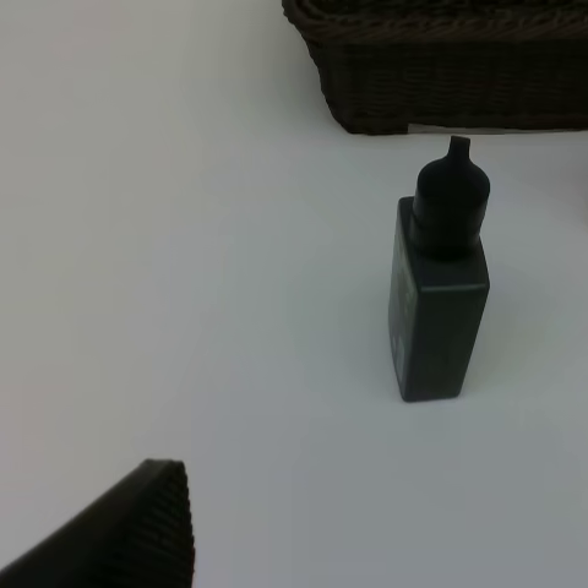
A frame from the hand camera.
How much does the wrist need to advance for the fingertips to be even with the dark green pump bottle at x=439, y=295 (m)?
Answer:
0.202 metres
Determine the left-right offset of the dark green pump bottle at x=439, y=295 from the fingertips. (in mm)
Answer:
18 millimetres to the right
